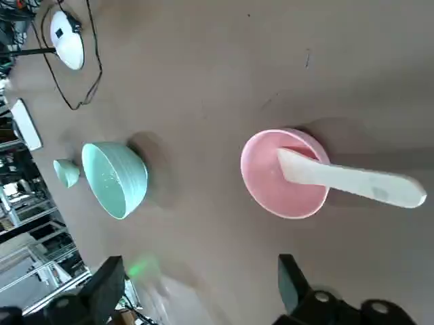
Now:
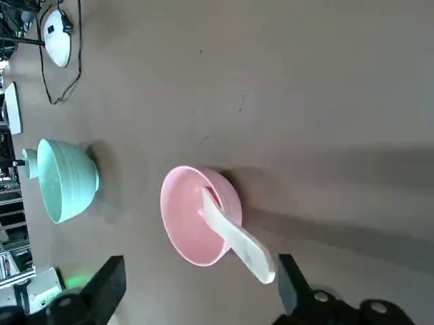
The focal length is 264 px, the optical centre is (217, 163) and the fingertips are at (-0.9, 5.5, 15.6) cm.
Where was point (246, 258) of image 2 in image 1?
[376, 194]
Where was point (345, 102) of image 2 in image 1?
out of view
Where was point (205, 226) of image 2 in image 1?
[288, 183]
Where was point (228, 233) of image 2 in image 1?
[338, 178]
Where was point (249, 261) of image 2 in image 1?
[382, 195]
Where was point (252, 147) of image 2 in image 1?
[327, 97]
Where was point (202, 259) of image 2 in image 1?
[301, 212]
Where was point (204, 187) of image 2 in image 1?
[281, 147]
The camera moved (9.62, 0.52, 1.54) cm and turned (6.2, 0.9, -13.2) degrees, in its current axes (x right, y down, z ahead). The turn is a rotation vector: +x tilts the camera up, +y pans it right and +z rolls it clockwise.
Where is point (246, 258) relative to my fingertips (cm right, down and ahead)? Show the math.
Match in image 1: (376, 194)
Lens distortion: small
Corrected for the turn = (376, 194) rotated by (-6.2, -0.9, 13.2) degrees = (360, 259)
Parallax in x = 360 - 246 = 114 px
Pixels from centre = 360 - 217 = 143 px
Depth = (focal length * move right - pixels from centre * move ahead) / parallax = (264 * 9.62 - 143 * 1.54) / 114 = (2539.68 - 220.22) / 114 = 2319.46 / 114 = 20.3 cm
Right of the camera = (x - centre x) * depth / focal length = (246 - 217) * 20.3 / 264 = 2.2 cm
Down from the camera = (y - centre y) * depth / focal length = (258 - 163) * 20.3 / 264 = 7.3 cm
Offset = (right, down, depth) - fingertips = (2.2, 7.3, 20.3) - (-0.9, 5.5, 15.6) = (3.1, 1.8, 4.7) cm
Would closing now pinch that exact spot? no
